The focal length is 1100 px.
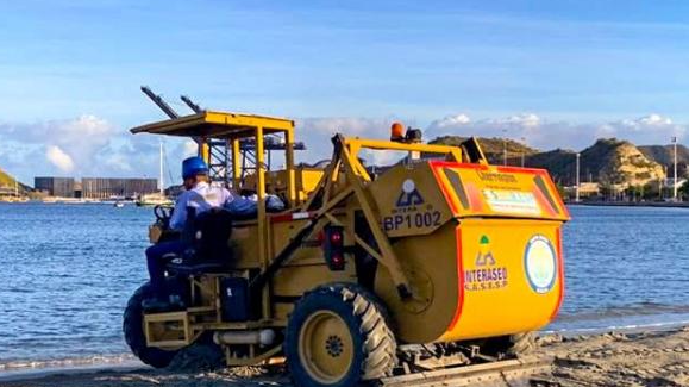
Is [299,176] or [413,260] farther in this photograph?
[299,176]

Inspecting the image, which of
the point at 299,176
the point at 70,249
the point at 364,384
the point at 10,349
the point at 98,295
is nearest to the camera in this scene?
the point at 364,384

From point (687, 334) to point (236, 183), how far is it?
7.88 meters

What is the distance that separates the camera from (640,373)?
37.7ft

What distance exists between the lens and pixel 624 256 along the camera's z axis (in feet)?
132

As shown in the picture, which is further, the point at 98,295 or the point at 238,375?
the point at 98,295

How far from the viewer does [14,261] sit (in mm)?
37966

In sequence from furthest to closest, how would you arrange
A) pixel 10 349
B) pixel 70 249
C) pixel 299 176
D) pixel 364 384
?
pixel 70 249 > pixel 10 349 > pixel 299 176 > pixel 364 384

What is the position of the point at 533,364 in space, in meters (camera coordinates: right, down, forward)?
(1.74, 1.58, 10.15)

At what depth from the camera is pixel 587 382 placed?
35.5ft

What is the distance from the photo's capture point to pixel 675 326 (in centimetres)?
1829

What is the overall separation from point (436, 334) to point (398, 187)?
1238 millimetres

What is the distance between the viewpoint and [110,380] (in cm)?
1135

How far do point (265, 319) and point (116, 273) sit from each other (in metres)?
22.4

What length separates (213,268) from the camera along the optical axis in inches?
417

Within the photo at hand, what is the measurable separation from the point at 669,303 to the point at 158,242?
1459cm

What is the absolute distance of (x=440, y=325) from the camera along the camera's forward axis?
350 inches

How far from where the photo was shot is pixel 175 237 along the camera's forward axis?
37.2ft

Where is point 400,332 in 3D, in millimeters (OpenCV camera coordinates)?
(467, 1170, 9194)

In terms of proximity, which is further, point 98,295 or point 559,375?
point 98,295

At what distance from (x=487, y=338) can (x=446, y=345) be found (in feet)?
2.05

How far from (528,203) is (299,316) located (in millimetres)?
2201

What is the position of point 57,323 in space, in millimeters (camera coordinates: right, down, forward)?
(-5074, 2293, 19070)
